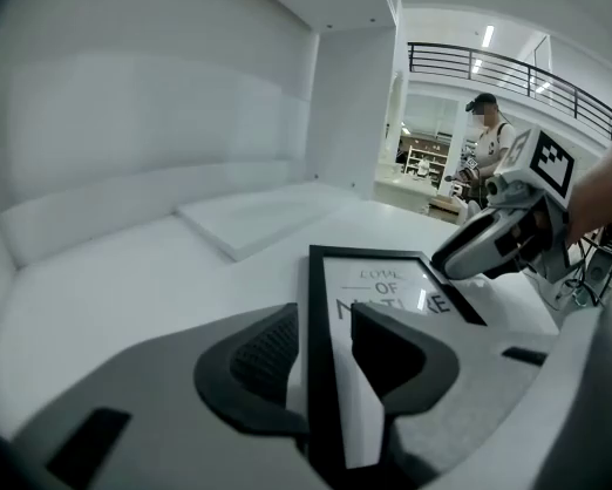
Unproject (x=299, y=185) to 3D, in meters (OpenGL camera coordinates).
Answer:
(-0.021, 0.168, -0.484)

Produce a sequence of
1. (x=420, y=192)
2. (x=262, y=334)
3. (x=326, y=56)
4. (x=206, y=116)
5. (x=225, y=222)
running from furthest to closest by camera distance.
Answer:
(x=420, y=192)
(x=326, y=56)
(x=206, y=116)
(x=225, y=222)
(x=262, y=334)

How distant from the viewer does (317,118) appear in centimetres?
45.4

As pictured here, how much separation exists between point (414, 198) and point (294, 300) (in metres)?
0.942

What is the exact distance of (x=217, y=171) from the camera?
320mm

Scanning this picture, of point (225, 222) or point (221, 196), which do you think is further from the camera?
point (221, 196)

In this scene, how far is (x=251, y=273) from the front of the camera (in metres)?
0.178

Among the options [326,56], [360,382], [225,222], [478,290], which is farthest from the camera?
[326,56]

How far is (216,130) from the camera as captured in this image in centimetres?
29.8

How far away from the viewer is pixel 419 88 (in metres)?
2.233

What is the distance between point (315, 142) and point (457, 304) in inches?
21.00

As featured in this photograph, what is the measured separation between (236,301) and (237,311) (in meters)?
0.010

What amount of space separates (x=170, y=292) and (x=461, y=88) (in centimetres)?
450.0

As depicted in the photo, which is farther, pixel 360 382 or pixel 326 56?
pixel 326 56

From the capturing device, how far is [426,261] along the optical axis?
196 millimetres

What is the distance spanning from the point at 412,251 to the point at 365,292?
4.29 inches

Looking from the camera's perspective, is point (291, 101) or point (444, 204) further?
point (444, 204)

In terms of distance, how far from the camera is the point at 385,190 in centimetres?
89.4

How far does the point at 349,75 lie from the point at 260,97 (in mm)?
258

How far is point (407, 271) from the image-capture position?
0.189 metres

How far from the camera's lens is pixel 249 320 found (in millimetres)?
90

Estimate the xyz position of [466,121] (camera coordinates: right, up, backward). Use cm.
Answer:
(301.6, 228.6, -203.5)

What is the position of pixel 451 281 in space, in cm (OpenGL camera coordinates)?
(16.9, -4.9, -16.8)
